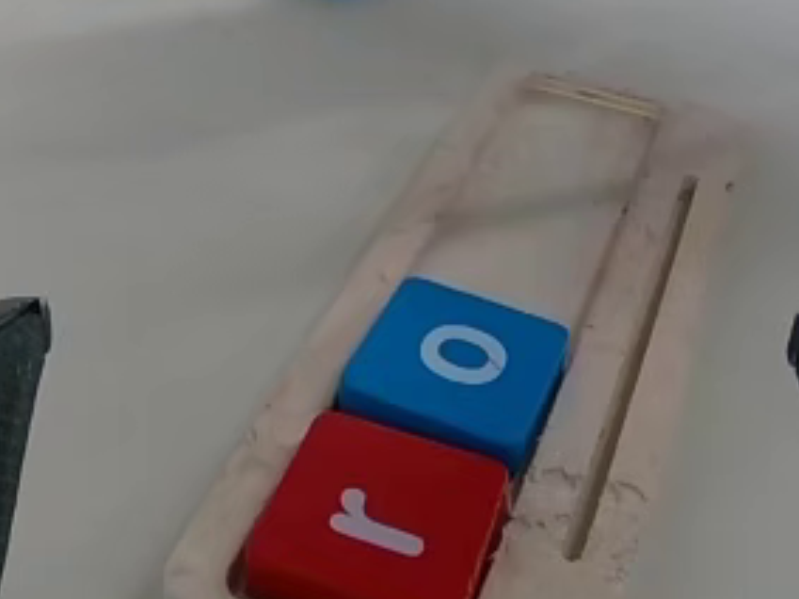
Q1. Please state how far the narrow pale wooden tray seen at (566, 199) has to travel left/right, up/down and forward/back, in directions relative to the camera, to get to the blue block seen at (461, 368).
A1. left: 1.0 inches; down: 1.1 inches; back: 2.1 inches

Q2. I need to know whether the blue block seen at (461, 368) is narrow enough for fingers that open to 0.71 inches. Is it? Write 1 for yes and 0 for no.
A2. 0

